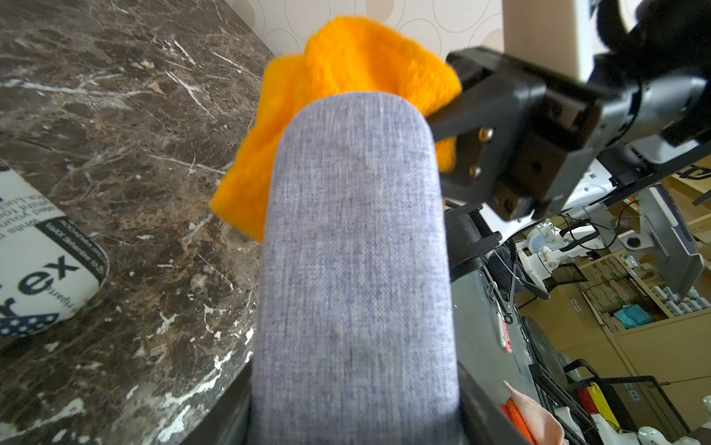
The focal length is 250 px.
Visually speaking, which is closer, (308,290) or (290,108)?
(308,290)

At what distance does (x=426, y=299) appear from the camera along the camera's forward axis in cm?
7.0

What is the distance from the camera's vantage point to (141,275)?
184 millimetres

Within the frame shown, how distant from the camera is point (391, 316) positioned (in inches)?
2.71

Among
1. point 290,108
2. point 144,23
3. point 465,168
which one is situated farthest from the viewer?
point 144,23

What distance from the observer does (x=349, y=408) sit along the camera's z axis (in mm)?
65

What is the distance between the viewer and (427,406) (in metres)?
0.064

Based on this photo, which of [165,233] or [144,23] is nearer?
[165,233]

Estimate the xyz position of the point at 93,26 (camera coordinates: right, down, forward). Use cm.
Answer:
(-27.5, -19.4, 26.4)

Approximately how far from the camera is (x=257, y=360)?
2.85 inches

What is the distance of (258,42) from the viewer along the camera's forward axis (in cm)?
50.9

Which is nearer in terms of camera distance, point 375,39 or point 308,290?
point 308,290

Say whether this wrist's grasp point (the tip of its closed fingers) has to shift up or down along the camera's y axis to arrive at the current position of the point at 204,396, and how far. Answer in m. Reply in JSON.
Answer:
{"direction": "down", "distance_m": 0.064}

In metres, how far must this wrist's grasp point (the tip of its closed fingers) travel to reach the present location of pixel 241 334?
0.154

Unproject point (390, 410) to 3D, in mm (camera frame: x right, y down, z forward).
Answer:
(10, 45, 64)

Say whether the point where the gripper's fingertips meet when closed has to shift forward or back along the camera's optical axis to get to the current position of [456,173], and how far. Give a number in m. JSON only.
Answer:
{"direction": "forward", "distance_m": 0.055}

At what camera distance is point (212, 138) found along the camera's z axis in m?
0.298

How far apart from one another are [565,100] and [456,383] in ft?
0.411

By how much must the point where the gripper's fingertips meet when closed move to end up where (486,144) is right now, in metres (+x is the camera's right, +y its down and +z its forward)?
(0.069, -0.088, 0.034)

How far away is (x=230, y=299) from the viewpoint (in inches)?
8.64

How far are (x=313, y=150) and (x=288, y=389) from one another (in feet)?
0.223

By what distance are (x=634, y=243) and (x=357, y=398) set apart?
0.890 metres

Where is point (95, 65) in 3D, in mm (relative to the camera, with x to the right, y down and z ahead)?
(-252, -143, 243)

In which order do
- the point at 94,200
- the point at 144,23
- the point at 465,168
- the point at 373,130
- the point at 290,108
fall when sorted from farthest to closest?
the point at 144,23, the point at 94,200, the point at 465,168, the point at 290,108, the point at 373,130

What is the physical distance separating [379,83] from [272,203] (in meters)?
0.077

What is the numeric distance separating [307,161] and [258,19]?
67.4cm

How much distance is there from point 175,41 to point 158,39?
2.5cm
